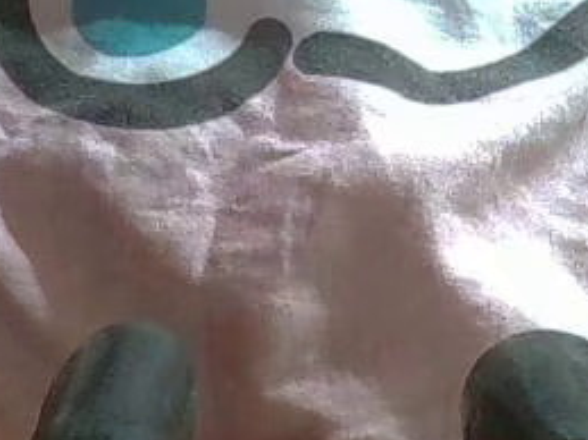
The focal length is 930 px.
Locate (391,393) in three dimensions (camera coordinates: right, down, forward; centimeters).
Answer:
(1.8, 3.3, 17.2)

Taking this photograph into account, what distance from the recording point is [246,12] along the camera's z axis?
185 mm

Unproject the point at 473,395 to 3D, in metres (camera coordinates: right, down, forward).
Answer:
(0.019, 0.019, 0.099)

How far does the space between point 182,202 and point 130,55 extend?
3.2cm

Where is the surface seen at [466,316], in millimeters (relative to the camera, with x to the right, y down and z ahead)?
(32, 18, 171)

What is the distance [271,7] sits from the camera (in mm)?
185

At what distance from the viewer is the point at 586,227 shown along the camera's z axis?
180mm

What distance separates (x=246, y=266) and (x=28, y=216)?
44 millimetres

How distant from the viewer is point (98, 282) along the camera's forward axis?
178 millimetres

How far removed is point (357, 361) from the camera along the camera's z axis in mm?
172

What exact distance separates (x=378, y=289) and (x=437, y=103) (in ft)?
0.13

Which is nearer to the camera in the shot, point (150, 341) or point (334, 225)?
point (150, 341)

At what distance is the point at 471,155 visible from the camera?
0.18 meters

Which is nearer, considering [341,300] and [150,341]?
[150,341]

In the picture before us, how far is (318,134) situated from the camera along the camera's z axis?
177 mm

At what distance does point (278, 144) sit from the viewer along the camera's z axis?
0.580 feet

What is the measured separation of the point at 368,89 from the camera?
0.593 feet

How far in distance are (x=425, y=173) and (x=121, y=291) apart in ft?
0.20

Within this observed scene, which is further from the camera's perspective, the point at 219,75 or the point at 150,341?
the point at 219,75

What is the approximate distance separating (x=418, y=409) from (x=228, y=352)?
0.125 ft

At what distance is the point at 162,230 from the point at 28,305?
32 millimetres
